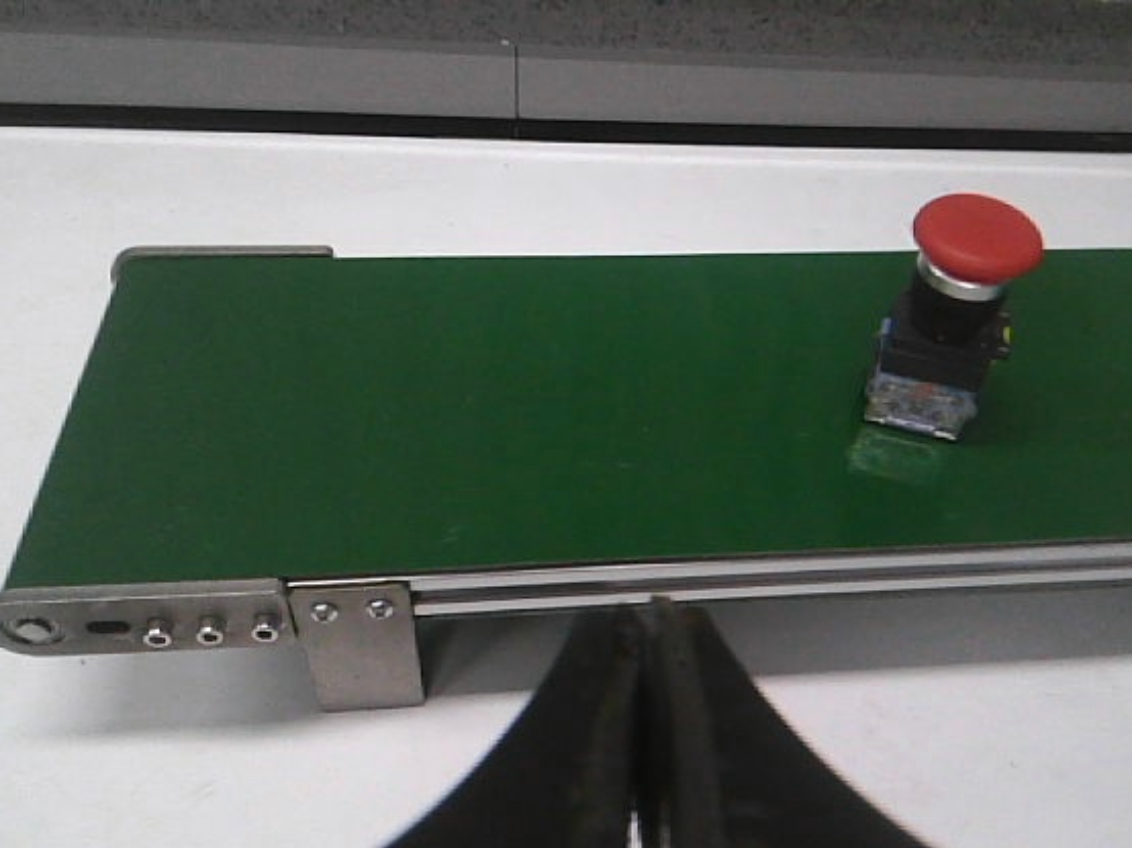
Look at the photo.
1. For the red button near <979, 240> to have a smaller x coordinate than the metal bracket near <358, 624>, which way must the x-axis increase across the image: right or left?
left
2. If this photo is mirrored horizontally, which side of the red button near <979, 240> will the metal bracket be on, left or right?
right
